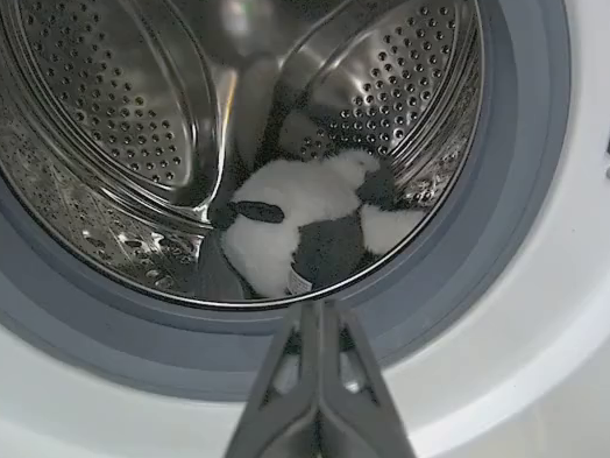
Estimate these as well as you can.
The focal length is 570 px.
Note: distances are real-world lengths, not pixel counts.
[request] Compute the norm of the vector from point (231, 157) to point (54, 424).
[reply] approx. 40.2cm
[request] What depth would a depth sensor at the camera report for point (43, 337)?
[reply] approx. 33.6cm
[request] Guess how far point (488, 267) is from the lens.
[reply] approx. 33.0cm
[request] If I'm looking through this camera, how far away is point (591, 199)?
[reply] approx. 31.4cm
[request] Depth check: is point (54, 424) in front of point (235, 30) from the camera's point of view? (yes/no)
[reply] yes
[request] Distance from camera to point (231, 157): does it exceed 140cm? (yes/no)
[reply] no
